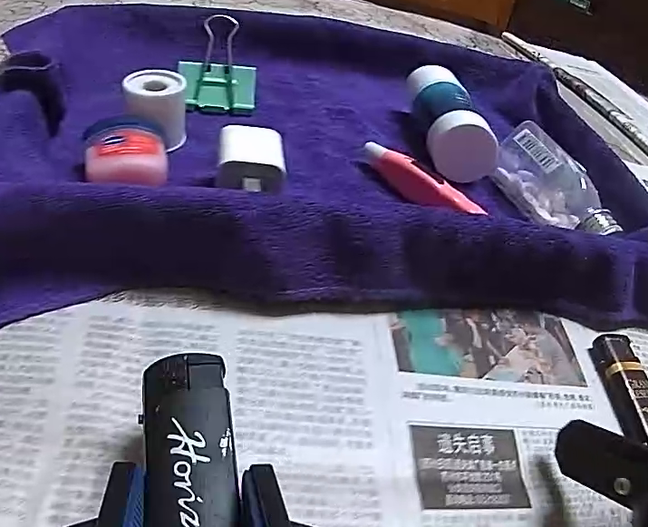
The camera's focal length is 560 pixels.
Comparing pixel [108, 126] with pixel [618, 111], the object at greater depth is pixel [618, 111].
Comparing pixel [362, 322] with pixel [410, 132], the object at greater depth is pixel [410, 132].
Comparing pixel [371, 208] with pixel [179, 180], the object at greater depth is pixel [179, 180].
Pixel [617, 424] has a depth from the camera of 20.0 centimeters.
